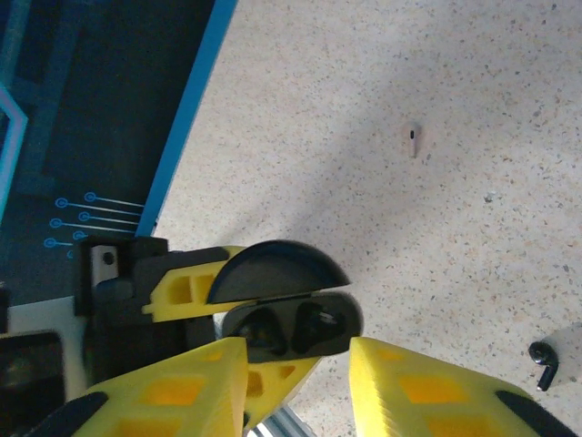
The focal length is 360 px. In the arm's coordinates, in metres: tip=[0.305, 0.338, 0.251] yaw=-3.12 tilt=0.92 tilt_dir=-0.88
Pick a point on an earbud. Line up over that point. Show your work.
Earbud: pixel (544, 362)
Where the gripper would land: (349, 344)
Gap right in the image ~ 0.029 m
Gap up in the image ~ -0.031 m
Image right, in the arm's axes = (cos(yaw), sin(yaw)) = (cos(-3.12), sin(-3.12)) = (-1.000, -0.022)
Image up, in the arm's axes = (-sin(yaw), cos(yaw)) = (0.022, -1.000)
Move = gap right * image right + gap up * image up = 0.029 * (-1.000, -0.022) + (-0.031) * (0.022, -1.000) = (-0.030, 0.030) m
New position = tip + move = (0.305, 0.338) + (-0.030, 0.030) = (0.275, 0.368) m
Length of the move = sqrt((-0.030)**2 + 0.030**2) = 0.042 m
Lined up already (within 0.02 m)? 0.042 >= 0.02, so no
